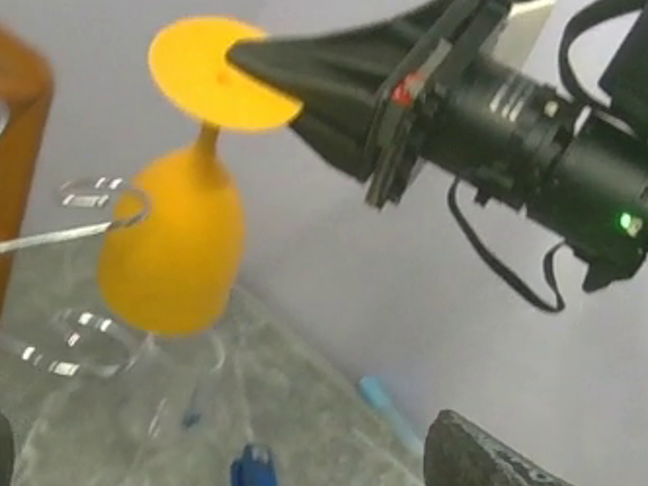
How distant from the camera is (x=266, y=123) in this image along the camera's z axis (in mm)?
385

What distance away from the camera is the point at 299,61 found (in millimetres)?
402

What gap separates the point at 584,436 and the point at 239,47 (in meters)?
0.602

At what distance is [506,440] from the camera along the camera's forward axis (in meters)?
0.896

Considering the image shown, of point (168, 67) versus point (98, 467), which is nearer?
point (168, 67)

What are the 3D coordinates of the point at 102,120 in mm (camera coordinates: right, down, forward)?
(-244, -134, 924)

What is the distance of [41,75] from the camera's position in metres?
0.592

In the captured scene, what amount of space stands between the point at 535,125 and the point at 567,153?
0.059 ft

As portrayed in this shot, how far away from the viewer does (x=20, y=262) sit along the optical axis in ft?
2.943

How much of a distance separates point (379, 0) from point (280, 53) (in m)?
0.537

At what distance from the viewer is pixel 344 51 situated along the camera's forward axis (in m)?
0.408

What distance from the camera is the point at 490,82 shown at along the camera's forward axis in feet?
1.284

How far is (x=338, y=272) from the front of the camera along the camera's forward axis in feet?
3.256

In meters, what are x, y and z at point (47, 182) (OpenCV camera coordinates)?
(-0.305, -0.066, 0.916)

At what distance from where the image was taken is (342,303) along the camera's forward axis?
997 mm

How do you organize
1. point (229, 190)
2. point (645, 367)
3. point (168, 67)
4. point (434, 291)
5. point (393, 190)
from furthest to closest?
1. point (434, 291)
2. point (645, 367)
3. point (229, 190)
4. point (393, 190)
5. point (168, 67)

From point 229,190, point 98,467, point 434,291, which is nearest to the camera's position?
point 229,190

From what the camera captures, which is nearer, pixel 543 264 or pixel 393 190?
pixel 393 190

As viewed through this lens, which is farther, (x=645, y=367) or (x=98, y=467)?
(x=645, y=367)

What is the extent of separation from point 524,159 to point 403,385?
0.611m

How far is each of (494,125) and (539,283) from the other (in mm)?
488

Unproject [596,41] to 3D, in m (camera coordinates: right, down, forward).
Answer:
(0.238, -0.175, 0.783)

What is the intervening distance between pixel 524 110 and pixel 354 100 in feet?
0.246
